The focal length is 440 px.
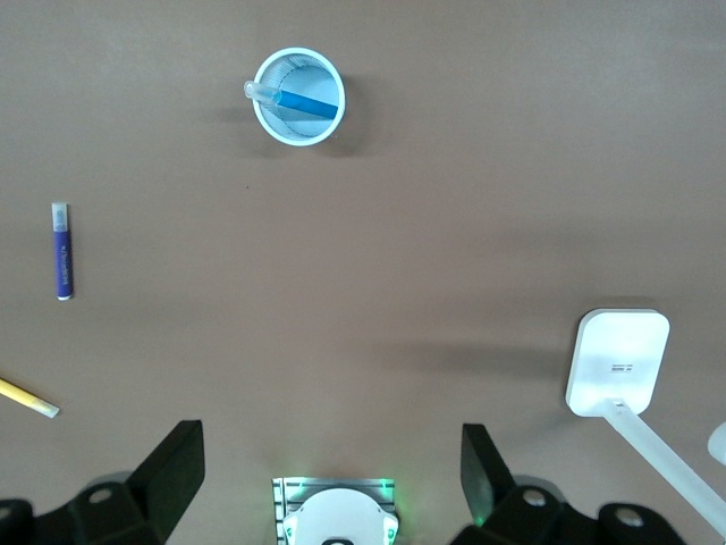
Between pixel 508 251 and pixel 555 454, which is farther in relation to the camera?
pixel 555 454

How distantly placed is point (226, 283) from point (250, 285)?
0.03m

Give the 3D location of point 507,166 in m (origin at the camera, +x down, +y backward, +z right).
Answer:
(-0.133, -0.541, 0.175)

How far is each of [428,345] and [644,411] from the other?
352 millimetres

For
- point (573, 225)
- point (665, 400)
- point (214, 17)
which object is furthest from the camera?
point (665, 400)

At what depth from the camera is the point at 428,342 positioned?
0.62 m

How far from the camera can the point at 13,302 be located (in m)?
0.60

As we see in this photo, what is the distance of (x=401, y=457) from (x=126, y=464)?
0.44 meters

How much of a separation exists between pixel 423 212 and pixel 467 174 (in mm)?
72

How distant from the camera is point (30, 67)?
504 millimetres

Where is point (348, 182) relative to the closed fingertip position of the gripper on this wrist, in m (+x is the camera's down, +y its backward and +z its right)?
(-0.174, -0.384, -0.010)

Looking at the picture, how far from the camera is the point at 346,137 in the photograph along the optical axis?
0.53m

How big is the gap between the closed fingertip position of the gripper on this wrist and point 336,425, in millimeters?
531

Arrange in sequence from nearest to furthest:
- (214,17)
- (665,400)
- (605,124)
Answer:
(214,17)
(605,124)
(665,400)

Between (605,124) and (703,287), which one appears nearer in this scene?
(605,124)

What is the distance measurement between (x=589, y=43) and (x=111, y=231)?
2.052 feet

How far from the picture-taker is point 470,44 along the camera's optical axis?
1.631 ft

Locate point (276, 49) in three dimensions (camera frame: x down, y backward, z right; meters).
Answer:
(-0.257, -0.499, -0.102)

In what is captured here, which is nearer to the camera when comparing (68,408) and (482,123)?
(482,123)

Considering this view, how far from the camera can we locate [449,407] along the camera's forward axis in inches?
25.78

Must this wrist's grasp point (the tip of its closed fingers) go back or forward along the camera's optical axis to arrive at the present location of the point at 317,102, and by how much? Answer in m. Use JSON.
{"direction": "forward", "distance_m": 0.311}

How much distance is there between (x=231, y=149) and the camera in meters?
0.53

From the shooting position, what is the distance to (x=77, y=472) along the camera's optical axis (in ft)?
2.28

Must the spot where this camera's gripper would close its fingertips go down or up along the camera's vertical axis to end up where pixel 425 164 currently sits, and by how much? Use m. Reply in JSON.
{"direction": "up", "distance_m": 0.195}

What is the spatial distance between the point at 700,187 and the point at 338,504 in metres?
0.67

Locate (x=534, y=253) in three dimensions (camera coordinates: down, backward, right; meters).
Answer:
(-0.027, -0.578, 0.223)

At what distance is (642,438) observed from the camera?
0.55m
